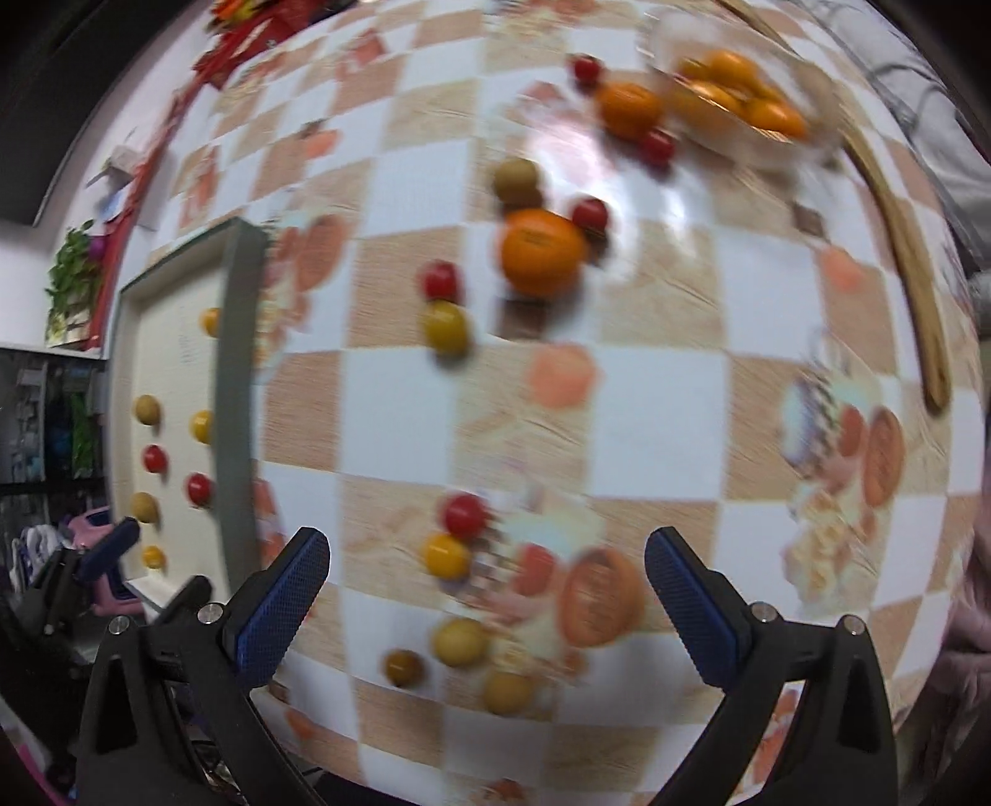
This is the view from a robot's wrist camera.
How far does the large orange @ x=542, y=252 lie from the point of view of this shot in cm?
~13.8 cm
teleop here, will the red tomato @ x=463, y=515 fit between the pads at 4.9 cm open? Yes or no?
yes
For the log: distance between the red tomato @ x=463, y=515 and the large orange @ x=542, y=252 in cm?
~11.2 cm
